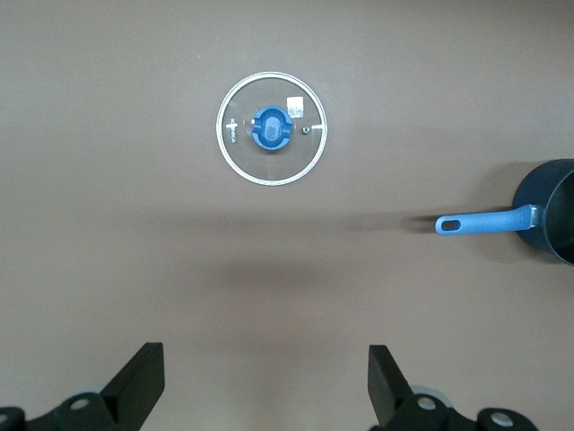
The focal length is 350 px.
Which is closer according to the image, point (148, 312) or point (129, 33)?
point (129, 33)

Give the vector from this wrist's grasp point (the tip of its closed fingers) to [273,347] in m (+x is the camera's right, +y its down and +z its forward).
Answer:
(-0.018, 0.168, 0.457)

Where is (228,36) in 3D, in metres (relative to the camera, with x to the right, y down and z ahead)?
(-0.092, -0.273, 0.516)

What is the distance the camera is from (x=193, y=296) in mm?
596

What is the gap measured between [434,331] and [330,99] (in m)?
0.449

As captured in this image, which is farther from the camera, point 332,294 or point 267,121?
point 332,294

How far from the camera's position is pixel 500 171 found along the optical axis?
57.8cm

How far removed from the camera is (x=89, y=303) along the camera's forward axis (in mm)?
589

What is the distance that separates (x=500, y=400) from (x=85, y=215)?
0.828 meters

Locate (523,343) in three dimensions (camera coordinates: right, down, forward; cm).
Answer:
(43.7, 23.2, 64.5)

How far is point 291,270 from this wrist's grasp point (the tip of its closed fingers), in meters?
0.432

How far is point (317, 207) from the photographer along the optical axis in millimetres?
576

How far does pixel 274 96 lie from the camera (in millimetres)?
535

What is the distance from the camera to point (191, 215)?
1.864 feet

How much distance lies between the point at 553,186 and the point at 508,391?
41.1 cm

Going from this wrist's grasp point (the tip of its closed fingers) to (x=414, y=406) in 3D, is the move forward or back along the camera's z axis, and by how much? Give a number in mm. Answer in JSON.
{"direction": "back", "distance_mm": 61}

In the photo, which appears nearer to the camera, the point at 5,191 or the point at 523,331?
the point at 5,191

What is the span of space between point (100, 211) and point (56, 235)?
8.5cm

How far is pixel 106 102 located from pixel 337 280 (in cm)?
46.7

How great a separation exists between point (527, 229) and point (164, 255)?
59.5cm

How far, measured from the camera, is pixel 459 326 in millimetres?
631

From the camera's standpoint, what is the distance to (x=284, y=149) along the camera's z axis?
1.813 feet

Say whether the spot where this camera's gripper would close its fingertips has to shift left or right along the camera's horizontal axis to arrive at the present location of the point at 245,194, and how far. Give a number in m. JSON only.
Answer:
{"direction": "left", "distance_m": 0.062}

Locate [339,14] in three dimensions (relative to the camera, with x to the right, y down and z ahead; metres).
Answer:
(0.074, -0.306, 0.517)

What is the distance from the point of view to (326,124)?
1.790ft

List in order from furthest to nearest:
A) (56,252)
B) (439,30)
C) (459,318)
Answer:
(459,318)
(56,252)
(439,30)

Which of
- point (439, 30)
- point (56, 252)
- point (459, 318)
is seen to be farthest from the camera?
point (459, 318)
